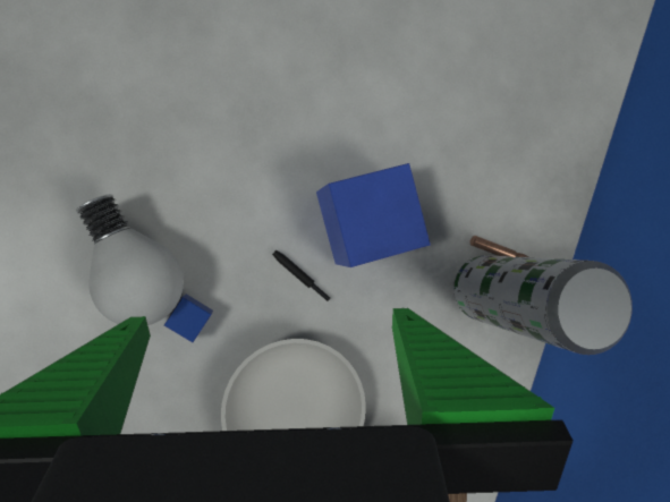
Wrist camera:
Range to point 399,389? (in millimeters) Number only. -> 406
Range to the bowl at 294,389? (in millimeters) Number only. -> 387
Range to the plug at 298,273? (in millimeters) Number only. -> 383
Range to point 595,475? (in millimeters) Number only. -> 1222
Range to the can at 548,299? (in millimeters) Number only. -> 285
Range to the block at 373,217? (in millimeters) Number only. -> 341
